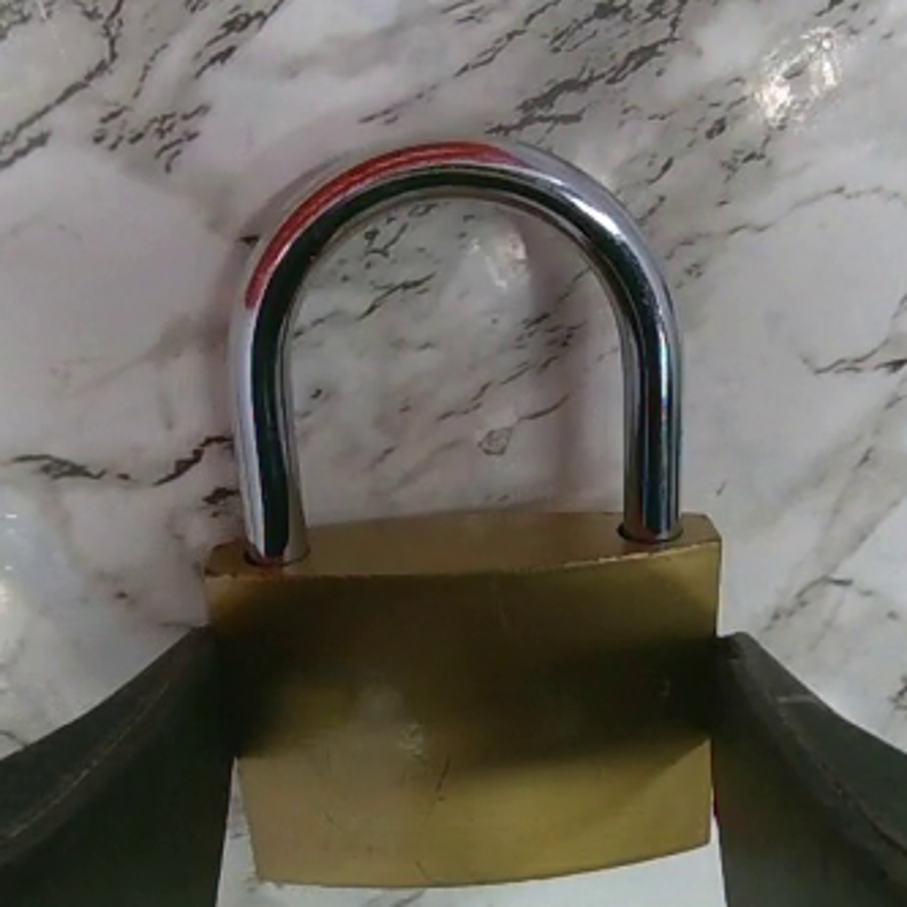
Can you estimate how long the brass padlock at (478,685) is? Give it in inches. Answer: 3.9 in.
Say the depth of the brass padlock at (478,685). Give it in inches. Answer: 5.5 in.
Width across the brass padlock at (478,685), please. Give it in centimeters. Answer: 5.5 cm.
